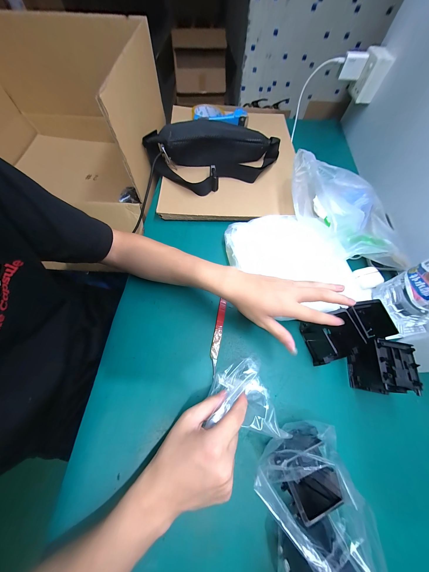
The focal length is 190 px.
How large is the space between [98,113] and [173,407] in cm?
85.0

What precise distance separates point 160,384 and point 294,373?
0.23 meters

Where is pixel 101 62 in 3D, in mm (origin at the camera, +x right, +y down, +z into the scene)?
(-294, -579, 490)

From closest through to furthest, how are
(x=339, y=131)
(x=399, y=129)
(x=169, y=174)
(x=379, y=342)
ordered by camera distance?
(x=379, y=342) < (x=169, y=174) < (x=399, y=129) < (x=339, y=131)

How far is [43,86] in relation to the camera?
1.854 feet

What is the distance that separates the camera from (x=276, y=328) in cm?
27.2

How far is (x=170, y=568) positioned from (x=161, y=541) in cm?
2.6

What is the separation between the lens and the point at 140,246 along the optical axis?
32.7 cm

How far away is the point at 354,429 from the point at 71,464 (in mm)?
427

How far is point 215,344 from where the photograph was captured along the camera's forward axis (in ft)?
1.09

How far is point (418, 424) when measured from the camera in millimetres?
305

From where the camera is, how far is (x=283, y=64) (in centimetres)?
107.1

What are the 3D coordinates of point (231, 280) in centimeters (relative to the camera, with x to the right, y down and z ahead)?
(2.6, -0.8, 28.5)

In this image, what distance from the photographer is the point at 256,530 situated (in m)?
0.24

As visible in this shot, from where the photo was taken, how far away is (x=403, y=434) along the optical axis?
30.5cm

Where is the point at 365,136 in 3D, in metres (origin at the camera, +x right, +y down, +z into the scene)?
(0.485, -0.482, 0.607)

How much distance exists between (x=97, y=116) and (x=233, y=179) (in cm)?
50.3

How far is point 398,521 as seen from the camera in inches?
10.39

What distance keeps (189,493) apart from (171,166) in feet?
2.04

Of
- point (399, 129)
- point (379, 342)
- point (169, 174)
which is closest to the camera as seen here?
point (379, 342)

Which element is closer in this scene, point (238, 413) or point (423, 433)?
point (238, 413)

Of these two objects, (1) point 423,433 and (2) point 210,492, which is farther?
(1) point 423,433

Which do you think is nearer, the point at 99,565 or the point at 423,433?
the point at 99,565
